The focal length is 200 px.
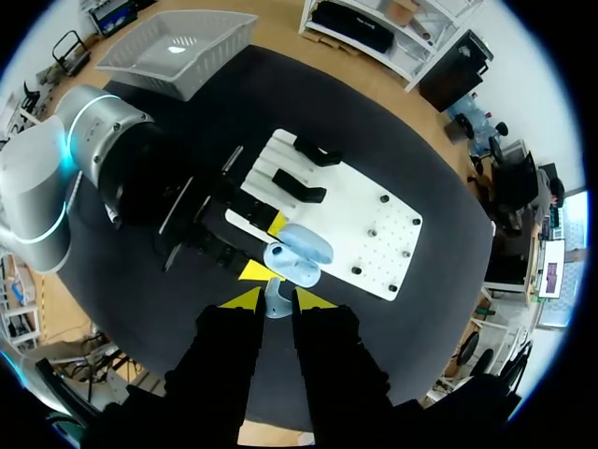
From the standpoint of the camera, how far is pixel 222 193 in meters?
0.16

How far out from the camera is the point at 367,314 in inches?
10.73

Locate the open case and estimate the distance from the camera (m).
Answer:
[301,259], 0.155 m

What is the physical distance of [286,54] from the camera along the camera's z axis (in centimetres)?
118.6

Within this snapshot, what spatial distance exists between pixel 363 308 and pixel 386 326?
7.1 centimetres

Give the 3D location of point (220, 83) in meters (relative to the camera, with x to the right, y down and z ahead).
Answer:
(-0.119, -0.246, 0.286)

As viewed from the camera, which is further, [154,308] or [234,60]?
[234,60]

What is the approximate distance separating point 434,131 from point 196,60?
6.263 ft

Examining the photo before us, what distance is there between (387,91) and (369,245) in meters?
1.66

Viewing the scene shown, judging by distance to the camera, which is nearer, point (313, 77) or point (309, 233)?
point (309, 233)

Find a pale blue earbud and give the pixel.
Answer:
(273, 301)

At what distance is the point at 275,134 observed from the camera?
0.912ft

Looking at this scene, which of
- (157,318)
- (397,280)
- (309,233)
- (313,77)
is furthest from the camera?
(313,77)

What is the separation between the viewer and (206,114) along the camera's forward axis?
0.904ft

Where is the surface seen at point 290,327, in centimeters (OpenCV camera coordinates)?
(0.6, 15.9, 25.7)

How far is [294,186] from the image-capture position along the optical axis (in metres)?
0.25

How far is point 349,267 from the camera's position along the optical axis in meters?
0.27

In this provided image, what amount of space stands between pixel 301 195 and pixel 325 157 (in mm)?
65

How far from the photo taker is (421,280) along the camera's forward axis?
0.960ft
